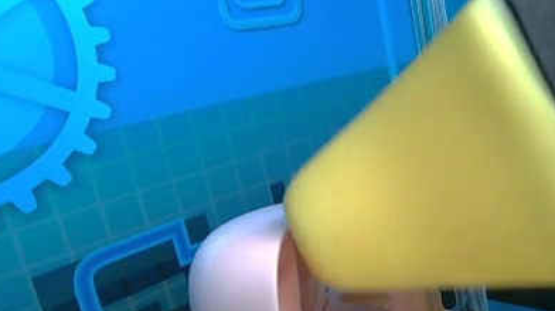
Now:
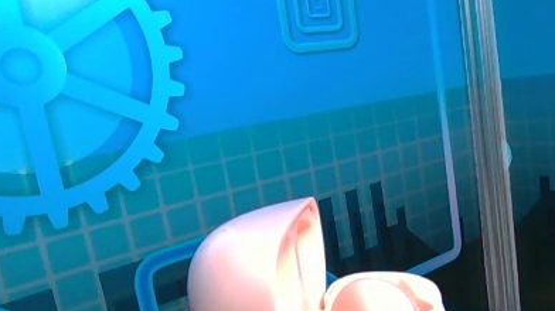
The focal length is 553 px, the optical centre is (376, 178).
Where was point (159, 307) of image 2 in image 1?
[103, 309]
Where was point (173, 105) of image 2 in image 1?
[103, 91]
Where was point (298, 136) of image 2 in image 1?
[243, 118]
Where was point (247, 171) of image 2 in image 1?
[190, 158]
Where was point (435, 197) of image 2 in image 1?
hidden
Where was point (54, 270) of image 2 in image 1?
out of view
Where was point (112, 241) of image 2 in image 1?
[44, 241]
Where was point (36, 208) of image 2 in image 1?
out of view
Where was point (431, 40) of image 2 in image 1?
[379, 12]
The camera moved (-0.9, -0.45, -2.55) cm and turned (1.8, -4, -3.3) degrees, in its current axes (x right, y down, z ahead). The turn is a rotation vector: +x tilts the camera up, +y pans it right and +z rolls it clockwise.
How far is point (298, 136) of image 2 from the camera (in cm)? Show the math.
Same point in image 1: (243, 118)
Lens distortion: small
Corrected for the turn = (243, 118) rotated by (-1.8, 4, 3.3) degrees = (287, 130)
Shift in x = 287 - 298 = -11 px
Pixels from centre = 287 - 376 = -89 px
Depth = (focal length * move right - pixels from centre * move ahead) / shift = (553 * (-0.9) - (-89) * (-2.55)) / (-11) = (-497.7 - 226.95) / (-11) = -724.65 / (-11) = 65.9 cm
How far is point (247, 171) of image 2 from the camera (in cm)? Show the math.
Same point in image 1: (190, 158)
Lens distortion: small
Corrected for the turn = (190, 158) rotated by (-1.8, 4, 3.3) degrees = (233, 166)
Shift in x = 233 - 247 = -14 px
Pixels from centre = 233 - 376 = -143 px
Depth = (focal length * move right - pixels from centre * move ahead) / shift = (553 * (-0.9) - (-143) * (-2.55)) / (-14) = (-497.7 - 364.65) / (-14) = -862.35 / (-14) = 61.6 cm
